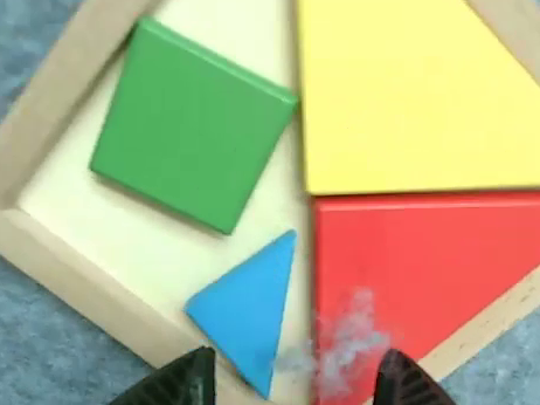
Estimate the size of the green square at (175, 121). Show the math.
Physical size ~ 3.5 cm
Edge pixels: (115, 91), (264, 166)
Size in pixels = sqrt((264 - 115)**2 + (166 - 91)**2) = 167 px
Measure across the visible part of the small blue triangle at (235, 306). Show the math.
Physical size ~ 2.4 cm
Edge pixels: (190, 299), (282, 315)
Size in pixels = sqrt((282 - 190)**2 + (315 - 299)**2) = 93 px
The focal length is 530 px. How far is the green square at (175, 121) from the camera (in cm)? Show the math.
Distance = focal length * physical size / size in pixels = 530 * 3.5 / 167 = 11.1 cm
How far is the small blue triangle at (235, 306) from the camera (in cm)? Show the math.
Distance = focal length * physical size / size in pixels = 530 * 2.4 / 93 = 13.7 cm
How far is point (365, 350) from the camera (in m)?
0.131
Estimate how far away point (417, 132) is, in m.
0.114
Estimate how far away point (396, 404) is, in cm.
10.2
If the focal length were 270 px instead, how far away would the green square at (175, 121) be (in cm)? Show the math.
Distance = focal length * physical size / size in pixels = 270 * 3.5 / 167 = 5.7 cm
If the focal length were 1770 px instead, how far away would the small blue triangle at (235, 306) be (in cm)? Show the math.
Distance = focal length * physical size / size in pixels = 1770 * 2.4 / 93 = 45.7 cm
